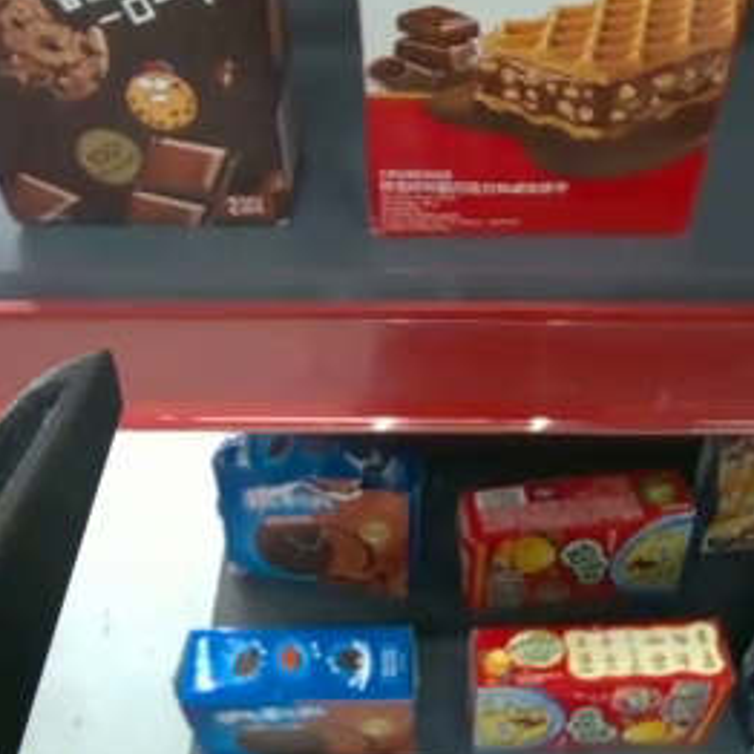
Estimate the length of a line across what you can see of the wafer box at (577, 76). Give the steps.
Physical size ~ 9.1 cm
Edges: (366, 76), (732, 76)
Size in the image = 732 - 366 = 366 px
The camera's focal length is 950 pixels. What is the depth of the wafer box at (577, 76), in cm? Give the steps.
Depth = focal length * physical size / size in the image = 950 * 9.1 / 366 = 23.6 cm
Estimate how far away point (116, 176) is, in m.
0.270
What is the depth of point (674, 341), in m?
0.267
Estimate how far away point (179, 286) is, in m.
0.270
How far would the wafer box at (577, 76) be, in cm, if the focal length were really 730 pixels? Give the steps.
Depth = focal length * physical size / size in the image = 730 * 9.1 / 366 = 18.2 cm
